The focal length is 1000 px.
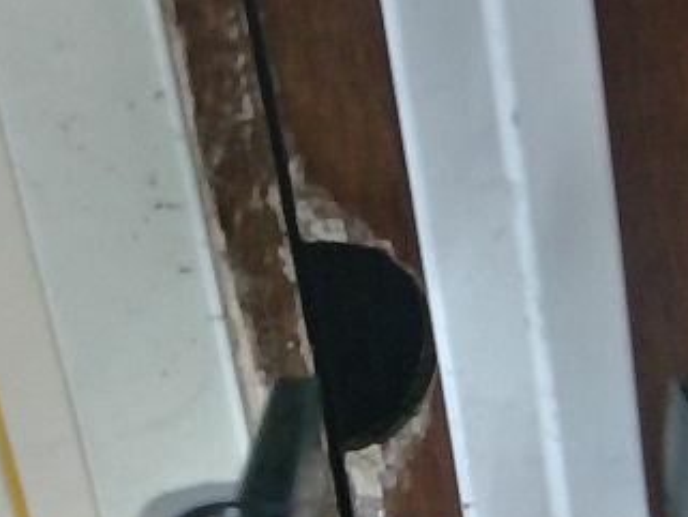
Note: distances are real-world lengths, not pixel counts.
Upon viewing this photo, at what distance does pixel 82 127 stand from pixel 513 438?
0.290ft

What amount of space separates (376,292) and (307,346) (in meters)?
0.015

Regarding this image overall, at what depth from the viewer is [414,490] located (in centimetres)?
18.2

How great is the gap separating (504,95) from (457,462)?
74 mm

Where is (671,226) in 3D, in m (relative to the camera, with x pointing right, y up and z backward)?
(0.059, 0.006, -0.178)

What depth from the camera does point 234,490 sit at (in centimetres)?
12.3

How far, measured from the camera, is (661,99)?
17.2cm

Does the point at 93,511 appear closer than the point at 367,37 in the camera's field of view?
No

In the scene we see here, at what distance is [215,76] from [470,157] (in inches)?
1.68

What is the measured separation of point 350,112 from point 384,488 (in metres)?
0.067

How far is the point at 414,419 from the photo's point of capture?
0.179 metres

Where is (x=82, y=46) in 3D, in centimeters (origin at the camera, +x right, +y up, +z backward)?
(-4.1, 3.4, -16.0)

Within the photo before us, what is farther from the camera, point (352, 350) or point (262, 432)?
point (352, 350)

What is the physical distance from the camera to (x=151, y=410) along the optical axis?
178 mm

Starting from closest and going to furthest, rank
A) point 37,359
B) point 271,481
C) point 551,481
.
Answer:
point 271,481 < point 551,481 < point 37,359

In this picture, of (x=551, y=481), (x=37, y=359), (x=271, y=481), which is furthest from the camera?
(x=37, y=359)

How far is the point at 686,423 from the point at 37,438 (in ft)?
0.347

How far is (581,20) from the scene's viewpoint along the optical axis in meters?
0.128

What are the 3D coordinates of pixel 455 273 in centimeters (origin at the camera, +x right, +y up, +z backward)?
(1.8, -0.2, -16.6)

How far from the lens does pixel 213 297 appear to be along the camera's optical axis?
17.3cm

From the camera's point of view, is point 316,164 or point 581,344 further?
point 316,164

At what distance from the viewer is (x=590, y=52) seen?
0.427 ft

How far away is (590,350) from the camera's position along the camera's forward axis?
0.141 metres
